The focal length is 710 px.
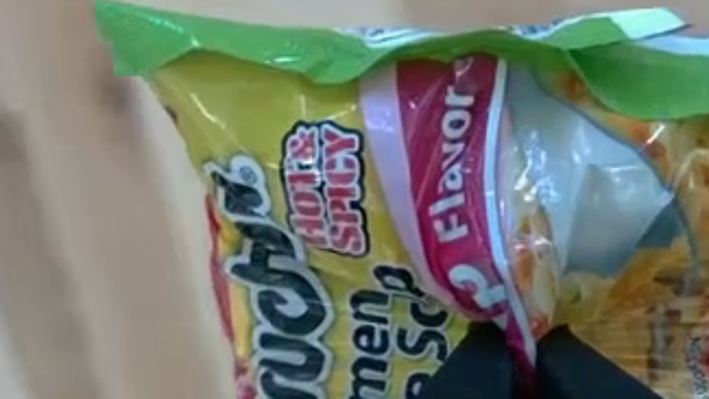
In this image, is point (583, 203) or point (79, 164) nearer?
point (583, 203)

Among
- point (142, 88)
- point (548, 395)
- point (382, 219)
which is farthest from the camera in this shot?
point (142, 88)

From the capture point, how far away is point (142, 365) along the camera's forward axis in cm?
24.4

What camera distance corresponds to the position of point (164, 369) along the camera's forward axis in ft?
0.793

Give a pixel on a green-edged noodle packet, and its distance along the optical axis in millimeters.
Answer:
(511, 247), 95 millimeters

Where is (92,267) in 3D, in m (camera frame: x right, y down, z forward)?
(-0.085, 0.023, 0.245)

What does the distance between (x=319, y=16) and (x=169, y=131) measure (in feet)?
0.198

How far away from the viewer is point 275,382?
0.407ft

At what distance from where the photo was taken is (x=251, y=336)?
12.4 centimetres

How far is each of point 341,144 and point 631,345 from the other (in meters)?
0.053

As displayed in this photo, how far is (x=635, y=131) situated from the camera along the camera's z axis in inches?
3.73

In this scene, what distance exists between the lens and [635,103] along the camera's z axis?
3.71 inches

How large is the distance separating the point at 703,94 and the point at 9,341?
0.243 m

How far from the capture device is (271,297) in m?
0.119

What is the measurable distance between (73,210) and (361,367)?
0.524 ft

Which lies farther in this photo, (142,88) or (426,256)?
(142,88)

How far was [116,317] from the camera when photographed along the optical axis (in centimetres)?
24.4

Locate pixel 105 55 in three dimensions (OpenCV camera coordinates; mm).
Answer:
(-76, -44, 234)
